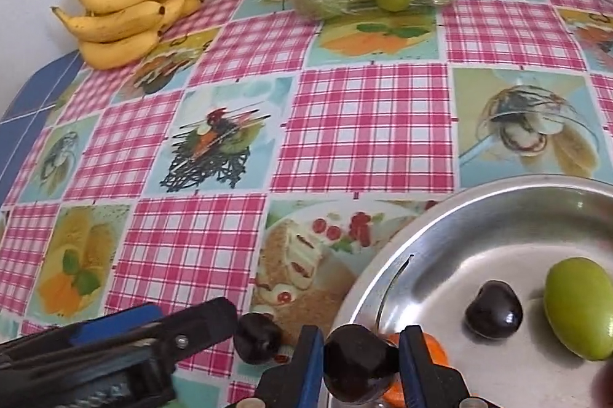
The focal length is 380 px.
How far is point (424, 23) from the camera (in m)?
0.31
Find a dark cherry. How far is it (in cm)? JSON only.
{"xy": [495, 314], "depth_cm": 17.5}
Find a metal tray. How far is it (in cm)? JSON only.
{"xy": [508, 231], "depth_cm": 20.3}
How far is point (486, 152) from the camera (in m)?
0.24
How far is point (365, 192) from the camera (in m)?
0.24
